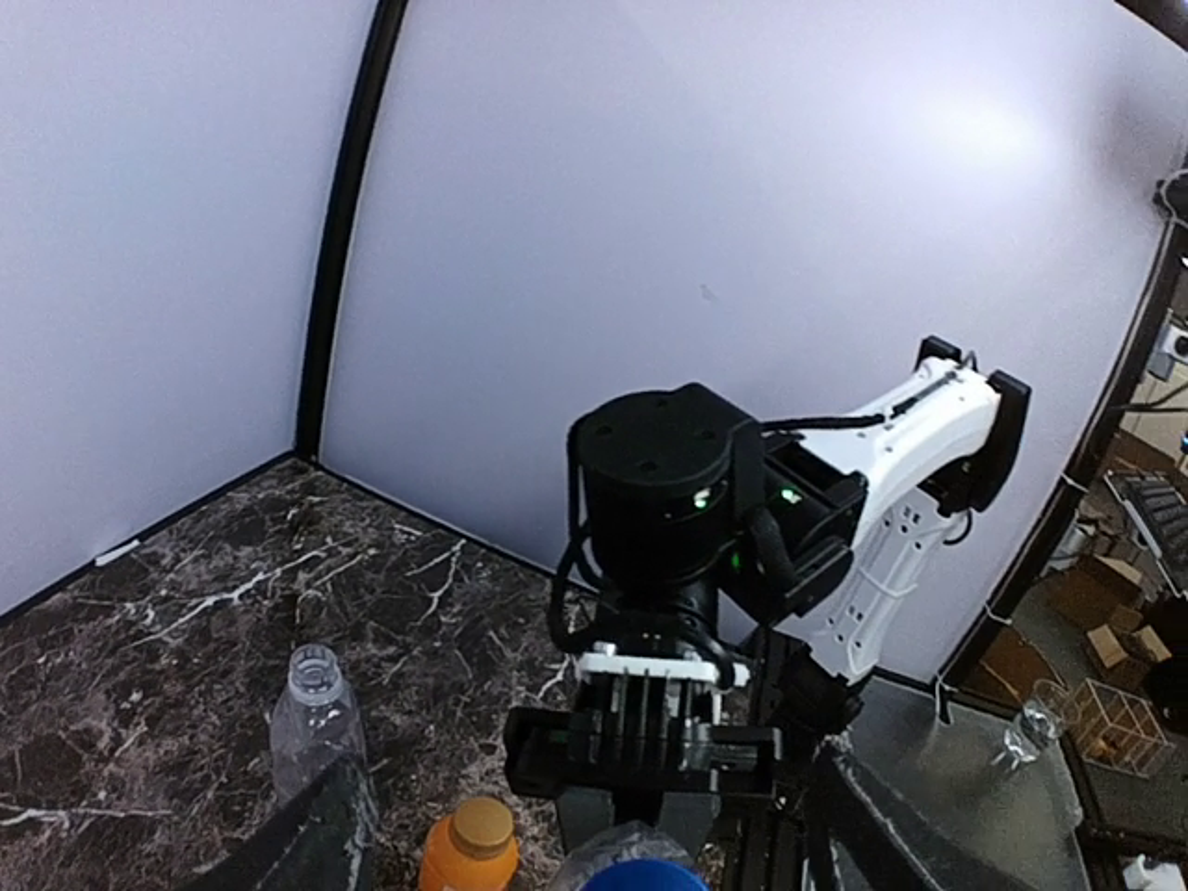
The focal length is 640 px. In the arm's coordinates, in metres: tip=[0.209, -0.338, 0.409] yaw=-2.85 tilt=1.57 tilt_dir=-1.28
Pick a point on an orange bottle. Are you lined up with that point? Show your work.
Orange bottle: at (472, 852)
Spot straight below the gripper: below the image
Offset right in the image ≈ 0.004 m
Offset up in the image ≈ 0.146 m
Image right, in the arm's axes = (cos(yaw), sin(yaw)) = (cos(-2.85), sin(-2.85)) = (-0.958, -0.287)
Image up, in the arm's axes = (-sin(yaw), cos(yaw)) = (0.287, -0.958)
Move = offset right · image right + offset up · image up = 0.004 · (-0.958, -0.287) + 0.146 · (0.287, -0.958) = (0.038, -0.141) m
Target = tip + move = (0.209, -0.338) + (0.038, -0.141) = (0.247, -0.479) m
Length of the move = √(0.038² + (-0.141)²) = 0.146 m
Lined up (within 0.02 m)? 0.146 ≥ 0.02, so no
